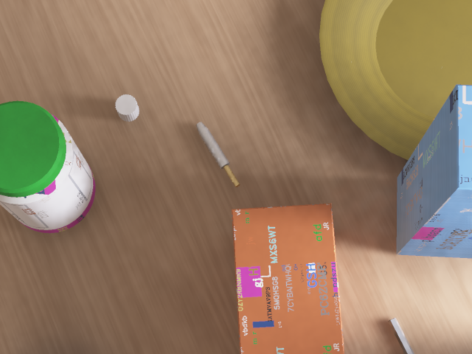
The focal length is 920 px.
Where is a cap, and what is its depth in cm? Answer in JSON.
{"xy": [127, 108], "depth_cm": 67.5}
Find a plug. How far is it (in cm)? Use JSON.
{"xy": [216, 151], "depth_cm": 67.4}
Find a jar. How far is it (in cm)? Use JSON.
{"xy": [42, 169], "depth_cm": 55.7}
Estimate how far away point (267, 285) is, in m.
0.582
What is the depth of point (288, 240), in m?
0.589
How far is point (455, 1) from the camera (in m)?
0.707
